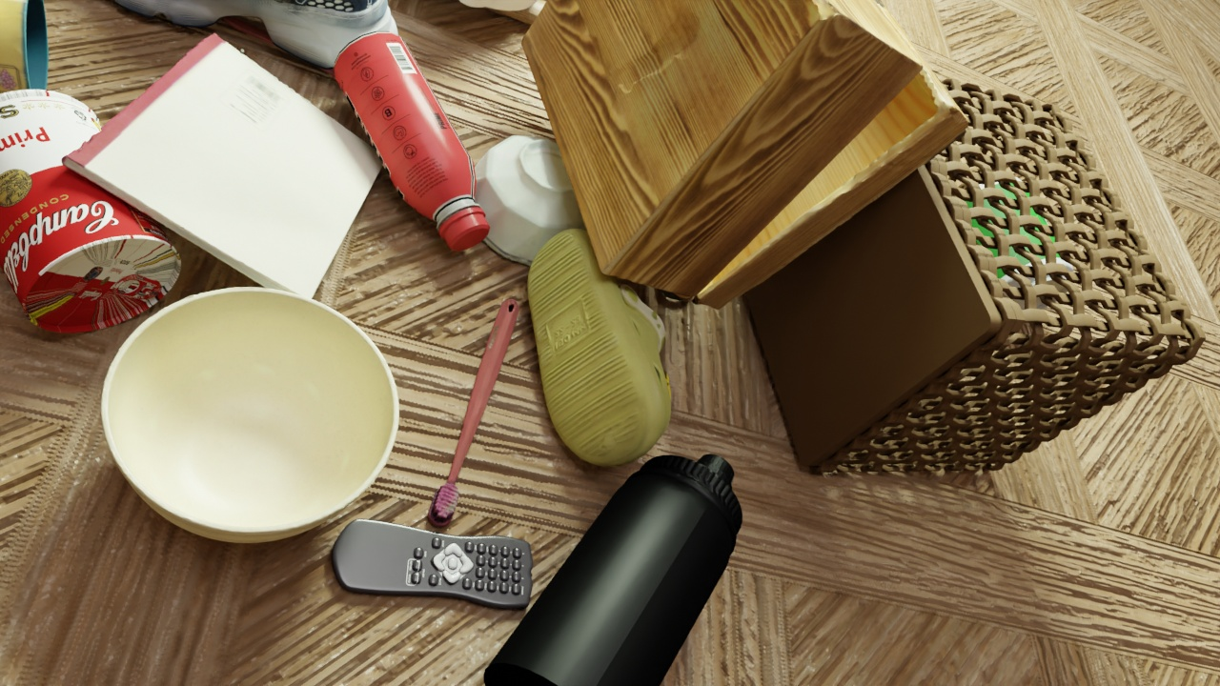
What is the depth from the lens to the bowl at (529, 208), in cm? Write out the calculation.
Edge pixels: (527, 135), (527, 265)
Actual size parallel to the image plane ≈ 10.5 cm
Size in pixels = 265 - 135 = 130 px
Focal length ≈ 870 px
Distance = focal length * actual size / size in pixels = 870 * 10.5 / 130 = 70.3 cm
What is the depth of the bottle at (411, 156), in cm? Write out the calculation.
Edge pixels: (357, 39), (474, 246)
Actual size parallel to the image plane ≈ 18.4 cm
Size in pixels = sqrt((474 - 357)^2 + (246 - 39)^2) = 238 px
Distance = focal length * actual size / size in pixels = 870 * 18.4 / 238 = 67.3 cm
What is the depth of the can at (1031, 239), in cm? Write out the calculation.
Edge pixels: (997, 181), (1059, 292)
Actual size parallel to the image plane ≈ 13.5 cm
Size in pixels = sqrt((1059 - 997)^2 + (292 - 181)^2) = 127 px
Distance = focal length * actual size / size in pixels = 870 * 13.5 / 127 = 92.5 cm
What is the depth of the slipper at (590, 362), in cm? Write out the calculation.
Edge pixels: (579, 228), (617, 466)
Actual size parallel to the image plane ≈ 17.7 cm
Size in pixels = sqrt((617 - 579)^2 + (466 - 228)^2) = 241 px
Distance = focal length * actual size / size in pixels = 870 * 17.7 / 241 = 63.9 cm
